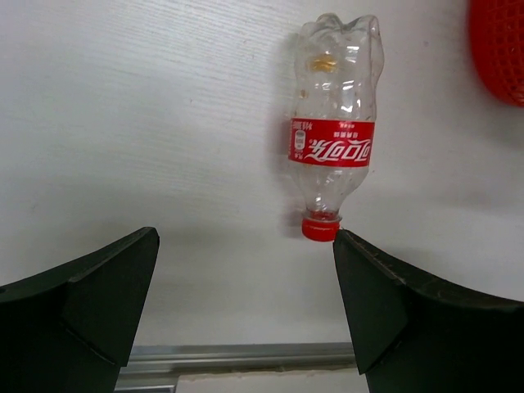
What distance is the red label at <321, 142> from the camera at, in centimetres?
I'd say 21.5 cm.
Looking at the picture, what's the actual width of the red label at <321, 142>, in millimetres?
Somewhere near 29 mm.
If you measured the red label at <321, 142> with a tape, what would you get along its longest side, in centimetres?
5.6 cm, roughly.
